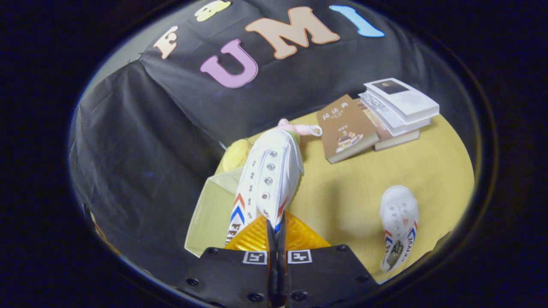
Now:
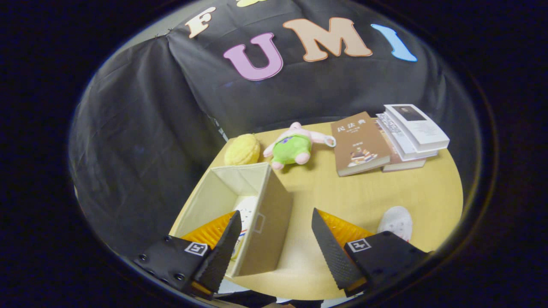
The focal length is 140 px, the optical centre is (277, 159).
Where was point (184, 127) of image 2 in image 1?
[182, 144]
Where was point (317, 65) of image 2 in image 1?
[290, 60]
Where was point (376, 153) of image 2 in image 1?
[361, 134]
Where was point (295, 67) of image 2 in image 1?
[270, 67]
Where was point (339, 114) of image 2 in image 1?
[326, 102]
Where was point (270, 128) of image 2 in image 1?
[262, 129]
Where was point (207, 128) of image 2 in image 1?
[205, 141]
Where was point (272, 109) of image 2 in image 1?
[260, 111]
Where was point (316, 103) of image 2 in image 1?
[299, 97]
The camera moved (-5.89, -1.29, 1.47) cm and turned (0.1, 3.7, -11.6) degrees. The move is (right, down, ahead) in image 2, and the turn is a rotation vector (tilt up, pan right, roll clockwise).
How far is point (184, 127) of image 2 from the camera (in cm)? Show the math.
Same point in image 1: (182, 144)
Lens distortion: too large to triangulate
Depth ≈ 73.1 cm
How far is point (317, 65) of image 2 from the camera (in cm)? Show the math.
Same point in image 1: (290, 60)
Lens distortion: too large to triangulate
Depth ≈ 52.7 cm
